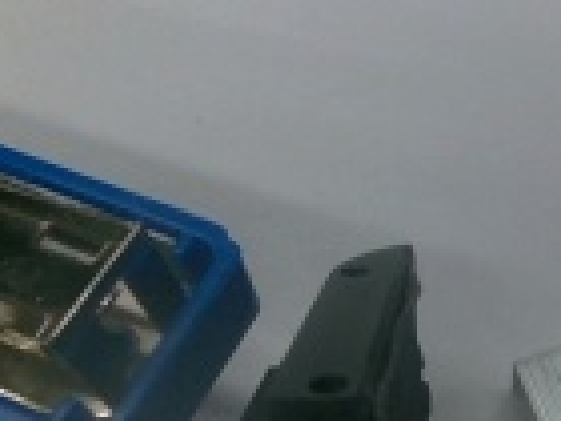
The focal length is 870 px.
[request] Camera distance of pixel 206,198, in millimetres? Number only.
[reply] 136
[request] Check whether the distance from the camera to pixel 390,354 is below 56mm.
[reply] No.
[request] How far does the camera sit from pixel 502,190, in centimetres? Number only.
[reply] 13
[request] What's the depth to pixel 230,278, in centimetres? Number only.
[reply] 9
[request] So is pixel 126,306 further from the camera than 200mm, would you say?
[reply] No.
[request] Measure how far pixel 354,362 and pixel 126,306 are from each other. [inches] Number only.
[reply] 1
